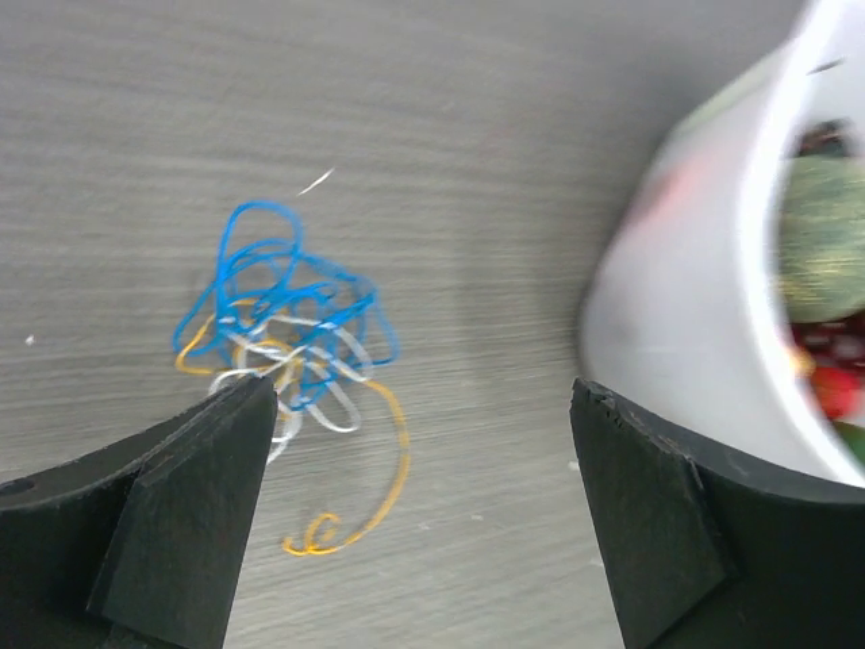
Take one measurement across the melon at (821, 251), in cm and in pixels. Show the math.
Actual span ~ 11.5 cm
Edges: (821, 156), (821, 321)
Span in pixels = 321 - 156 = 165 px
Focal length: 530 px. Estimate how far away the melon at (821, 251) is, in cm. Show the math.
Depth = focal length * actual span / span in pixels = 530 * 11.5 / 165 = 36.9 cm
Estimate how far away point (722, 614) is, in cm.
7.6
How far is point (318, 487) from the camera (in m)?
0.271
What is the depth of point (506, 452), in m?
0.324
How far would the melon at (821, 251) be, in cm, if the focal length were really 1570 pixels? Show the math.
Depth = focal length * actual span / span in pixels = 1570 * 11.5 / 165 = 109.4 cm
